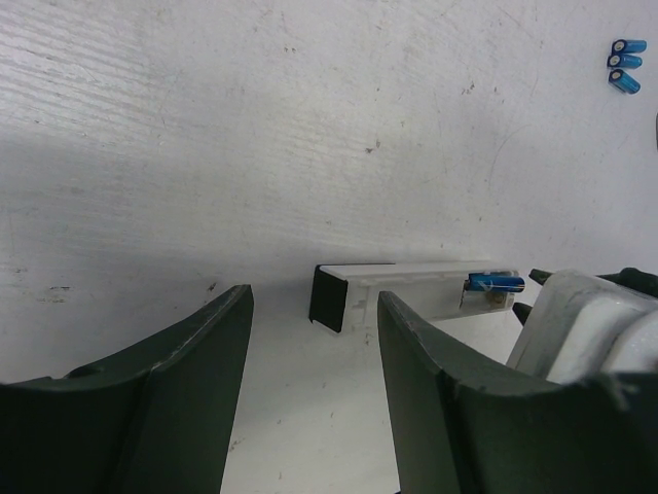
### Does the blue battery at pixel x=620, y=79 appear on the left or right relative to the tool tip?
right

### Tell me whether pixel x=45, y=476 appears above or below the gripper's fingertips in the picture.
below

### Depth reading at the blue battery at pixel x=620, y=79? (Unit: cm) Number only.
32.4

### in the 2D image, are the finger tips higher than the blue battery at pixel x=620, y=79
no

